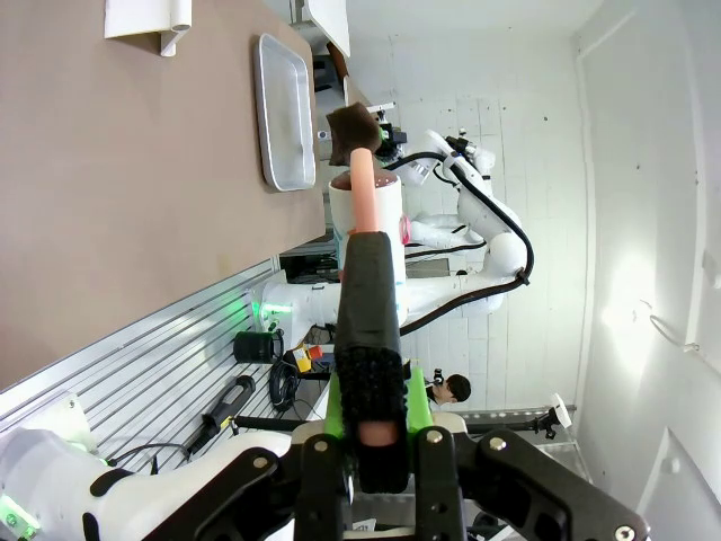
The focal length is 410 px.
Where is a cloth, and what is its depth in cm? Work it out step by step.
Position in the image: (352, 126)
Opposite edges: (331, 140), (378, 124)
Size in the image = √((378 − 331)² + (140 − 124)²) = 50 px
True size ≈ 10.9 cm
Depth = focal length × true size / size in the image = 410 × 10.9 / 50 = 89.4 cm
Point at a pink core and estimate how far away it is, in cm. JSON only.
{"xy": [364, 196], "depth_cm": 18.5}
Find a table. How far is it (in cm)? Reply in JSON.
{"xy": [114, 203], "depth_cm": 40.7}
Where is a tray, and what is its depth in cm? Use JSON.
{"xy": [283, 113], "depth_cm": 90.4}
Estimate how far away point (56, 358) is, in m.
0.323
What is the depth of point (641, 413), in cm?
255.5
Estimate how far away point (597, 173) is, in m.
3.211
